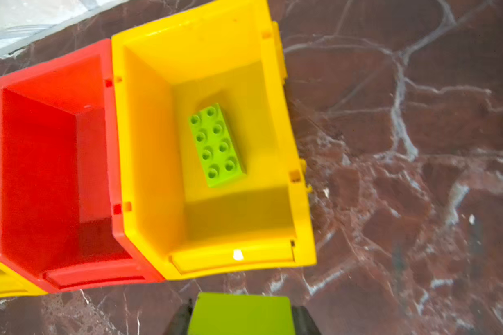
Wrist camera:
Q: Based on this photo, what's the distance between the lime green lego seen at (240, 331) and the yellow plastic bin seen at (202, 58)? Round it. Don't use digits.
A: twenty-one centimetres
Q: Test: the yellow plastic bin seen at (202, 58) width greater than 30 centimetres? Reply YES or NO.
A: NO
Q: what depth is the lime green lego seen at (240, 331) at
Round it. Don't use digits.
A: eight centimetres
